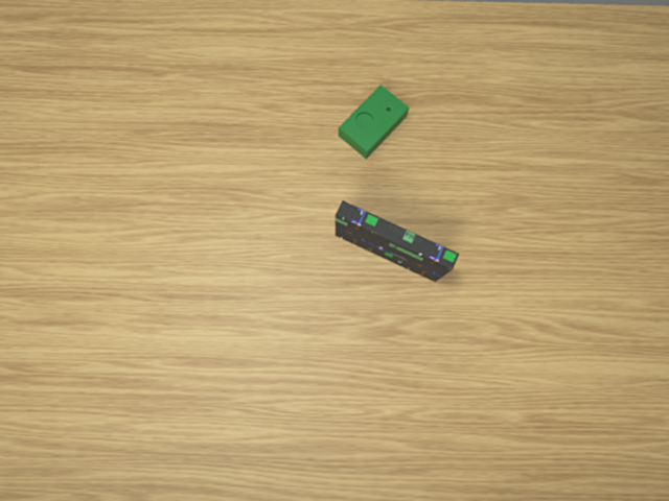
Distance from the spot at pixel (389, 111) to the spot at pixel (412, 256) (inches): 6.4
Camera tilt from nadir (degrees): 12
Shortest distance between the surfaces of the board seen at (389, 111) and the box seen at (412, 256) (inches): 2.8
